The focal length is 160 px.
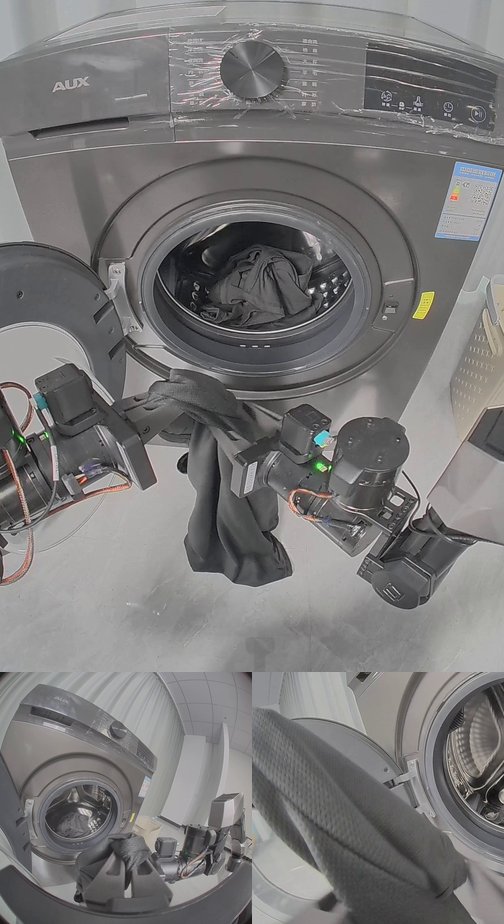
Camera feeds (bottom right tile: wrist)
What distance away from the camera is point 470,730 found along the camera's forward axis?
44.5cm

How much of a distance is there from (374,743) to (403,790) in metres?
0.108

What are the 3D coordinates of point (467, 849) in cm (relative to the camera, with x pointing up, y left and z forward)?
(-11.8, -18.7, 29.8)

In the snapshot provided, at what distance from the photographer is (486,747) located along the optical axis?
1.368 feet

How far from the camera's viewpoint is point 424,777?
0.303 meters

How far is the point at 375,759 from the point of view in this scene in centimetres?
29.3

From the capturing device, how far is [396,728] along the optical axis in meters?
0.304

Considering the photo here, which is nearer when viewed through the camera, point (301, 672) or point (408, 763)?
point (408, 763)

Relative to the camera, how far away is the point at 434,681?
200 mm

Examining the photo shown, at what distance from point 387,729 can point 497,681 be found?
0.768ft

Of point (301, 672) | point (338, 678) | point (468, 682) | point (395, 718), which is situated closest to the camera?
point (468, 682)

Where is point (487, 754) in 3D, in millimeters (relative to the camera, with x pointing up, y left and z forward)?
(142, -360, 425)

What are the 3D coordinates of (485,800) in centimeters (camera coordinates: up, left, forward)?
(-1.8, -39.3, 49.6)

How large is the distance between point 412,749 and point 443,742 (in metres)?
0.068

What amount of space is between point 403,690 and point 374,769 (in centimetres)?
15.6

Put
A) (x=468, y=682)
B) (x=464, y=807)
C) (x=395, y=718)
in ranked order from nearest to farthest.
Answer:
1. (x=468, y=682)
2. (x=395, y=718)
3. (x=464, y=807)

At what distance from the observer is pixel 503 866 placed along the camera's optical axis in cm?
23.7

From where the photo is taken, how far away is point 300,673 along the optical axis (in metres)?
1.888

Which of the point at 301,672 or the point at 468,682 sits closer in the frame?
the point at 468,682

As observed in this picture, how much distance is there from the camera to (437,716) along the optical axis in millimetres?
219

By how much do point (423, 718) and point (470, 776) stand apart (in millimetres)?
390

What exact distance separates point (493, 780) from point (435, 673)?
424 millimetres

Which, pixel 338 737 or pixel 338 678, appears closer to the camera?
pixel 338 737
